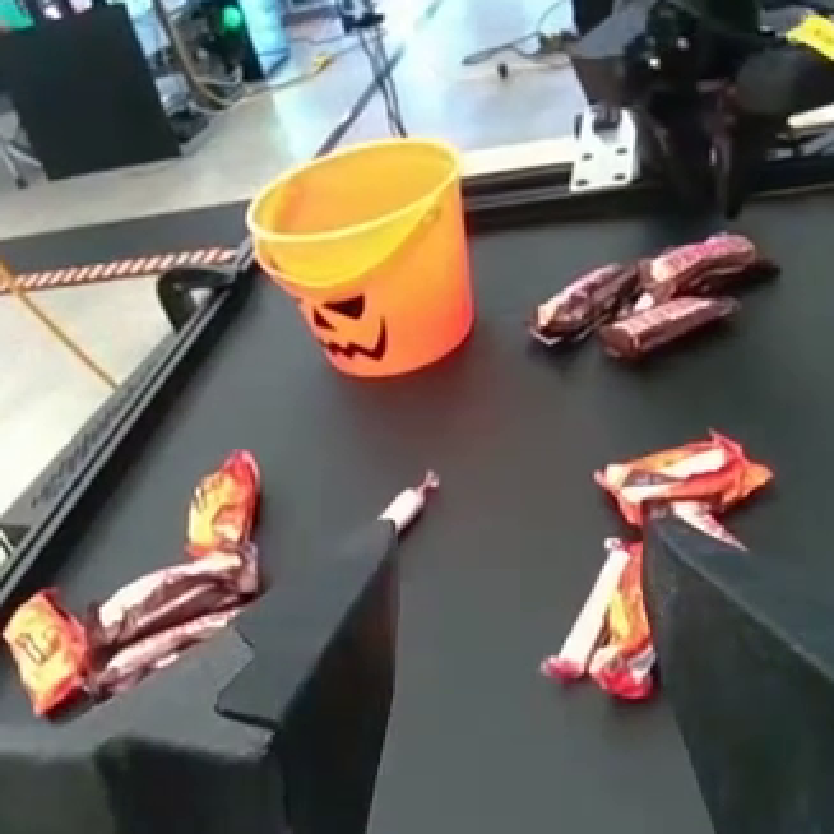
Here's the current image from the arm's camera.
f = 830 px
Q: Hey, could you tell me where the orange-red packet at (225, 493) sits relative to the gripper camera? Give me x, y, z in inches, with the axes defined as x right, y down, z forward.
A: (-5.0, 1.5, 18.8)
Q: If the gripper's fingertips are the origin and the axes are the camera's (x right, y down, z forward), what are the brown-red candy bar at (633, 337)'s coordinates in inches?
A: (4.1, -2.8, 15.4)
